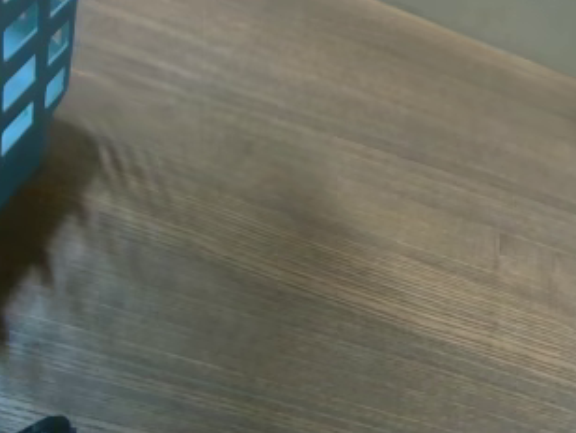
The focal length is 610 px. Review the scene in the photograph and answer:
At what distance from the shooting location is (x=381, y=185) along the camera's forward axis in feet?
1.23

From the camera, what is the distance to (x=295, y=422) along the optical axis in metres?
0.25

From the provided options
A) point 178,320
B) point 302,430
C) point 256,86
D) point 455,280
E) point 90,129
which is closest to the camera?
point 302,430

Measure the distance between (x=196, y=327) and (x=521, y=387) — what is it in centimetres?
15.8

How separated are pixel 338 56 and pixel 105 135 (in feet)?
0.67

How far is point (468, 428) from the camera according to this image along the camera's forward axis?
26.2 centimetres

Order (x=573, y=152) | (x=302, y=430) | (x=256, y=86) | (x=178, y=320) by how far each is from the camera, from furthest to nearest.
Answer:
(x=573, y=152) > (x=256, y=86) > (x=178, y=320) > (x=302, y=430)

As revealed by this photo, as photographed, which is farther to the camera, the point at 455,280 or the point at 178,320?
the point at 455,280

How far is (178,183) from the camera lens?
0.34m

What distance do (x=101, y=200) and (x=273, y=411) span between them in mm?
139

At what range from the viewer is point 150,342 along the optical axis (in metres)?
0.27

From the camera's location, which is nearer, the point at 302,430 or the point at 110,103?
the point at 302,430

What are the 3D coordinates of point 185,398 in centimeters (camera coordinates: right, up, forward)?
(-4.0, -7.3, 25.1)

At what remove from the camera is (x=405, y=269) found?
327 millimetres

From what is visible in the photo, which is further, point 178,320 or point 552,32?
point 552,32

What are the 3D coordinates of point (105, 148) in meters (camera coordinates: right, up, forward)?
(-0.096, 0.036, 0.349)

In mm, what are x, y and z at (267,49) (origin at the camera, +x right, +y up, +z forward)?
(-13, 124, 463)

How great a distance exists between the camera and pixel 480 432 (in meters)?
0.26

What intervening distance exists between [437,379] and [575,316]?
109 millimetres

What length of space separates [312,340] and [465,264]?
0.11m

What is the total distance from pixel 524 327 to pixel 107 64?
0.981ft

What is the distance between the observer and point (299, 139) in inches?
15.46

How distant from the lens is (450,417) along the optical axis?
26.5 centimetres
